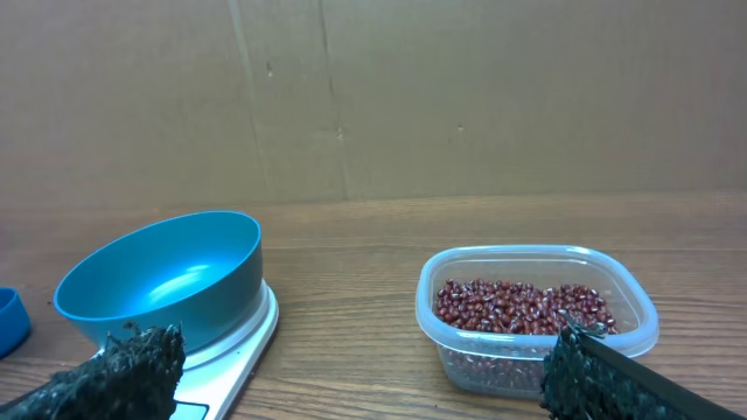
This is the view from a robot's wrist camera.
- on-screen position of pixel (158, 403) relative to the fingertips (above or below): below
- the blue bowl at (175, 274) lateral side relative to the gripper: left
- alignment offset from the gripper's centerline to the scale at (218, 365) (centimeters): 12.8 left, 18.0 down
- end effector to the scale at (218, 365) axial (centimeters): 15.9
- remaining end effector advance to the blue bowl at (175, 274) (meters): 0.263
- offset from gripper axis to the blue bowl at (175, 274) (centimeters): 21.0 left, 16.0 down
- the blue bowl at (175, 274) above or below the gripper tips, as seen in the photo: above
